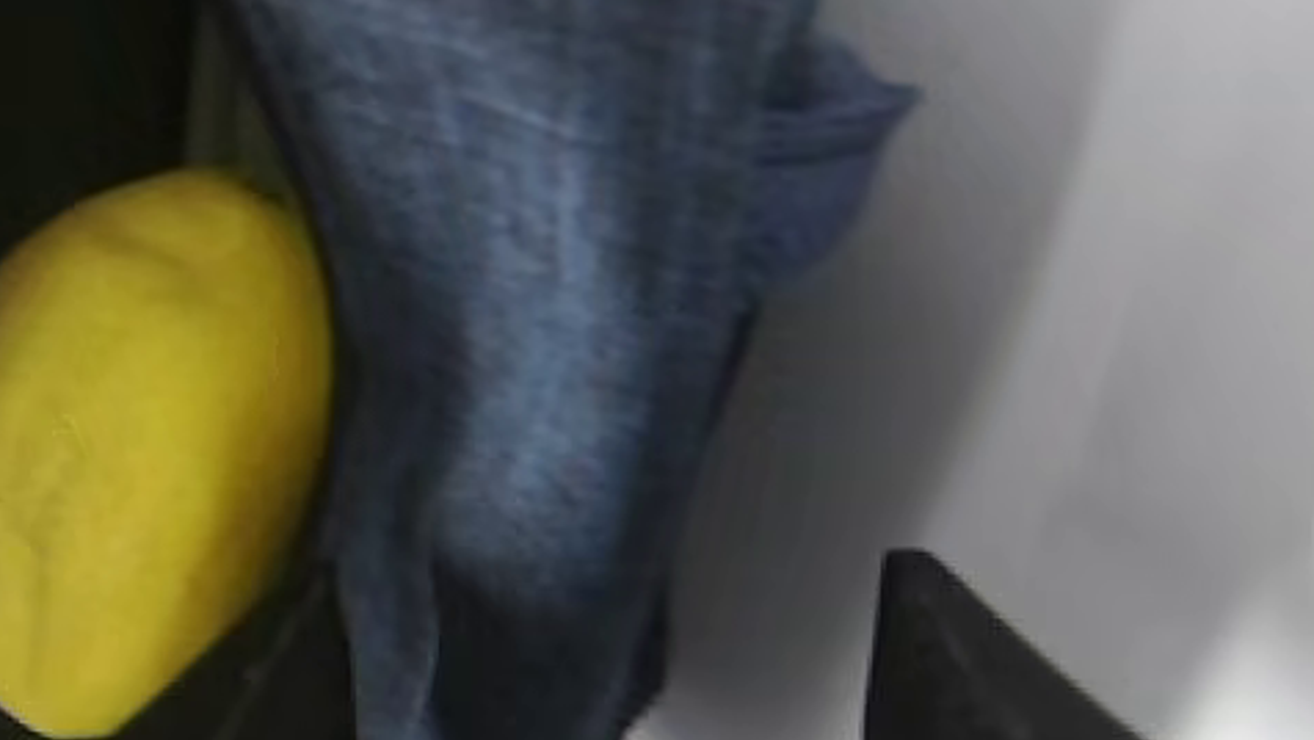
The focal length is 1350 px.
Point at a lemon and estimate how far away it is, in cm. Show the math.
Pixel: (109, 443)
Endpoints: (10, 713), (238, 176)
Apparent span = √((238 - 10)² + (713 - 176)²) = 583 px
Actual span ≈ 7.4 cm
Distance = focal length · actual span / apparent span = 1350 · 7.4 / 583 = 17.1 cm
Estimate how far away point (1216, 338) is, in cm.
14.2
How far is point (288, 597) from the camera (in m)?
0.11
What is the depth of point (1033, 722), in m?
0.09
